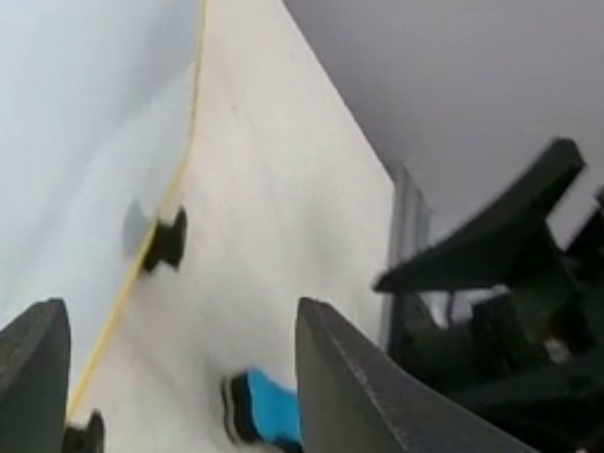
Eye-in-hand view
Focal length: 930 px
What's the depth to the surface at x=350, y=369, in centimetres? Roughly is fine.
11 centimetres

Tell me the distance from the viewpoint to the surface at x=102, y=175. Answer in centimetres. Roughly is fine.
34 centimetres

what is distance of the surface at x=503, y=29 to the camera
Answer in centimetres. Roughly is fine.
93 centimetres

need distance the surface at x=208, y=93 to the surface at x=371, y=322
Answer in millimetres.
240 millimetres

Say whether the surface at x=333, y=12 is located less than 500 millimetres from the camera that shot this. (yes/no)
No

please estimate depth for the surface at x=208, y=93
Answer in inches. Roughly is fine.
26 inches

